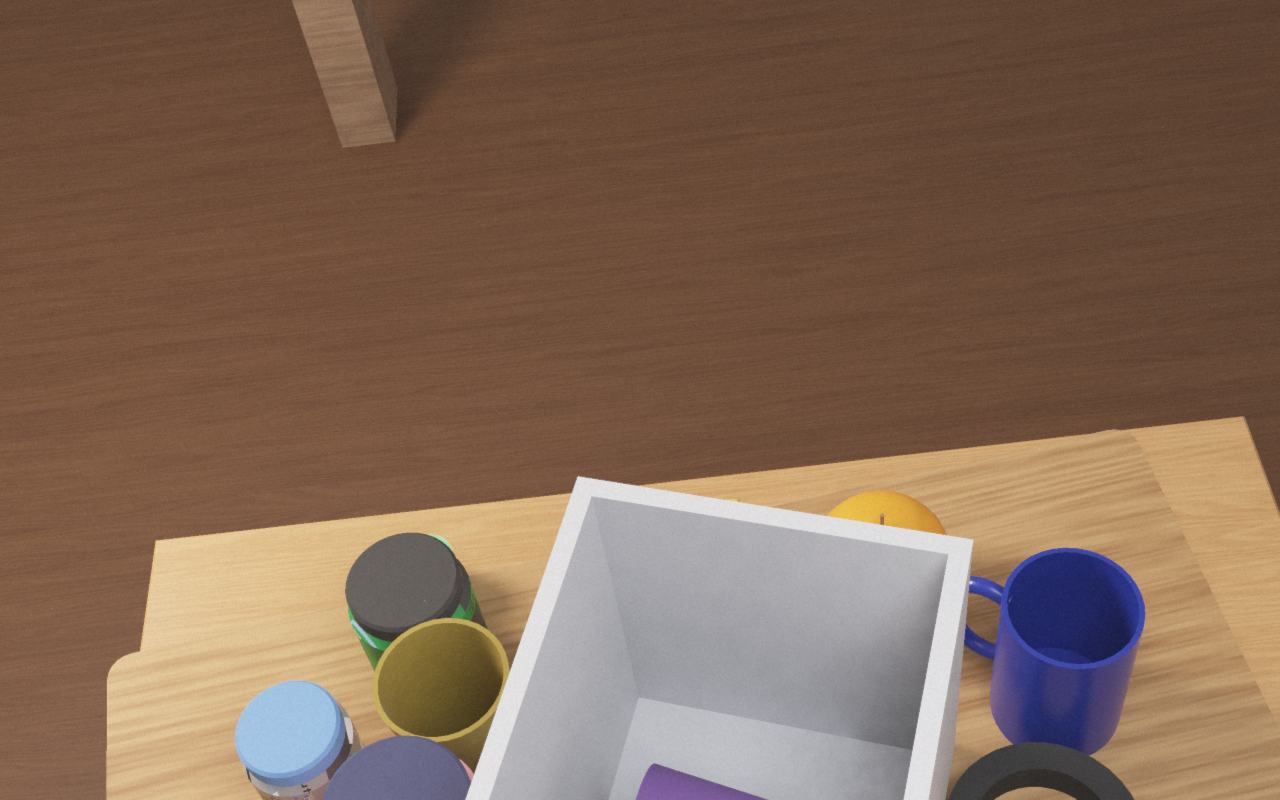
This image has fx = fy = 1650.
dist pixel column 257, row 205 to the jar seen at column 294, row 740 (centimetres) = 171
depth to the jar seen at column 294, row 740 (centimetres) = 91
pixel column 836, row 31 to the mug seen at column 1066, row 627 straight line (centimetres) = 178
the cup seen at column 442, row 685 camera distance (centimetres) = 96
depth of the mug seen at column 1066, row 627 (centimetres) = 97
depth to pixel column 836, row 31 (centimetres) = 260
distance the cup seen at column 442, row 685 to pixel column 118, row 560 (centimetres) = 129
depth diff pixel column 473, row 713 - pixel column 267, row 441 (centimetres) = -123
